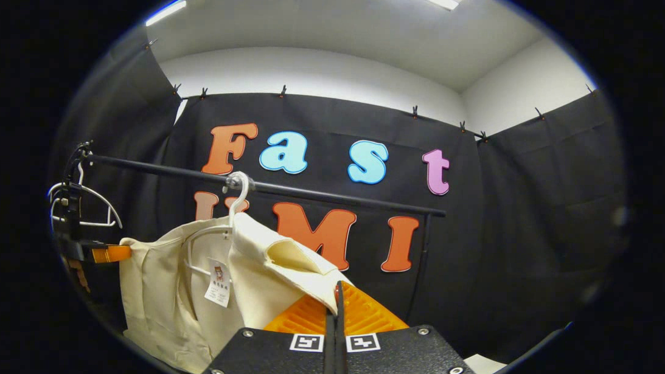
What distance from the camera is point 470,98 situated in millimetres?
1549

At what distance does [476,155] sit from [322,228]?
1.11 metres

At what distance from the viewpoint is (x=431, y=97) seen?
1566 mm

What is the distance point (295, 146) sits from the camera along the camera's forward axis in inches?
37.05

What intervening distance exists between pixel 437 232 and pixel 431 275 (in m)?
0.24

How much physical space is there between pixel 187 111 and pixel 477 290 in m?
2.13

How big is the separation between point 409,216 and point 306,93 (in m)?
1.06

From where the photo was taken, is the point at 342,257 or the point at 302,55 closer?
the point at 342,257

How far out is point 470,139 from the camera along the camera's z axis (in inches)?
41.91

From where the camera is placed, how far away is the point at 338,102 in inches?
42.41

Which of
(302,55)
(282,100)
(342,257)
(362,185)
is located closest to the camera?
(342,257)

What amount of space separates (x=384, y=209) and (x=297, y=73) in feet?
4.84

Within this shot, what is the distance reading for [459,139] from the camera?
1060mm

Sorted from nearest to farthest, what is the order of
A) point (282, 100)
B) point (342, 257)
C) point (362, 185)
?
1. point (342, 257)
2. point (362, 185)
3. point (282, 100)

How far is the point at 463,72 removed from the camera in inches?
55.58

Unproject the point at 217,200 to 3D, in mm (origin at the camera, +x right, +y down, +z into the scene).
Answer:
(-547, 70, 805)

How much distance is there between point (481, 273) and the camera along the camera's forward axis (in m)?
0.73

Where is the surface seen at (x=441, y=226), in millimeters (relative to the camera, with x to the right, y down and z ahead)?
(548, 220, 847)

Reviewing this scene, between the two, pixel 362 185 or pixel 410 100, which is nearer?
pixel 362 185

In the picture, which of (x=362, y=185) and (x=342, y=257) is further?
(x=362, y=185)

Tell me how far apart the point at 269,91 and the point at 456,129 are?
1.31 metres

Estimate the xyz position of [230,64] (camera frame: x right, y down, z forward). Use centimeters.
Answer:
(-82.4, -113.8, 110.3)

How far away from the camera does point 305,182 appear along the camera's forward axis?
87.6 centimetres
